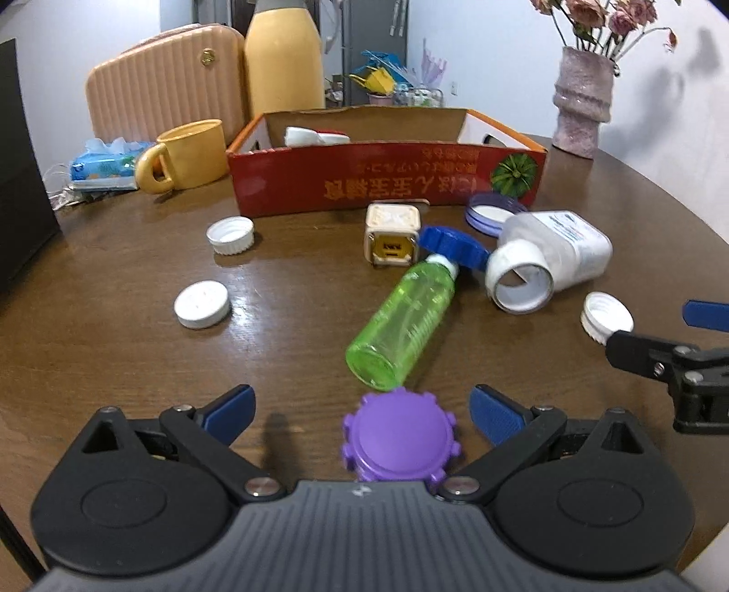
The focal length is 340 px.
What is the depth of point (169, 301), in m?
0.231
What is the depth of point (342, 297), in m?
0.234
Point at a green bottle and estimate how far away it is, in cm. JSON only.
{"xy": [403, 326], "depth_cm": 17.7}
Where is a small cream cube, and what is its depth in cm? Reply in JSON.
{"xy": [392, 233], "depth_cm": 24.1}
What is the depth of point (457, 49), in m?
1.481
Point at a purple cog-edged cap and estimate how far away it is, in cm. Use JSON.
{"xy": [398, 439], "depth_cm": 12.4}
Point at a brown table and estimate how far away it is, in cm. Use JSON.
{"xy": [114, 364], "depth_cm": 18.4}
